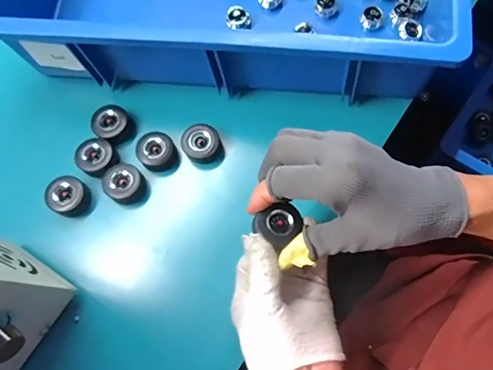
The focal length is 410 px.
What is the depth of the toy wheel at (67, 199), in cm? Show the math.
Opposite edges: (44, 196), (91, 196)
Actual size ≈ 4.7 cm
Size in the image = 91 - 44 = 47 px
Depth = focal length * actual size / size in the image = 410 * 4.7 / 47 = 41.0 cm
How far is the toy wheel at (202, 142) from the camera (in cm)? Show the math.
Opposite edges: (180, 146), (223, 146)
Actual size ≈ 4.3 cm
Size in the image = 223 - 180 = 43 px
Depth = focal length * actual size / size in the image = 410 * 4.3 / 43 = 41.0 cm
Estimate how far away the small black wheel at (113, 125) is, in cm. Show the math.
Opposite edges: (100, 107), (123, 142)
Actual size ≈ 4.3 cm
Size in the image = sqrt((123 - 100)^2 + (142 - 107)^2) = 42 px
Depth = focal length * actual size / size in the image = 410 * 4.3 / 42 = 42.0 cm
